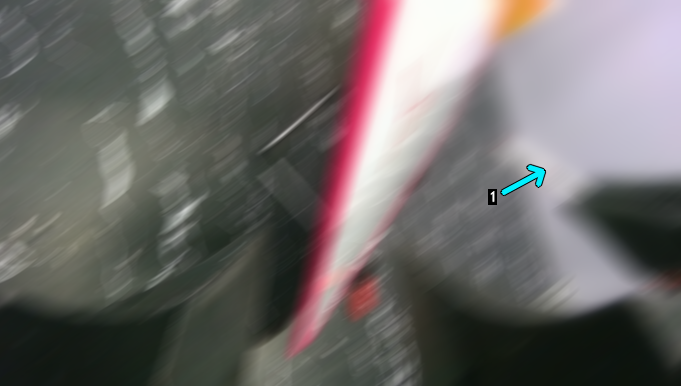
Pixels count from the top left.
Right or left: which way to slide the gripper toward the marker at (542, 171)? right
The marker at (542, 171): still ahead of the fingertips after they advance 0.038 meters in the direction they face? Yes
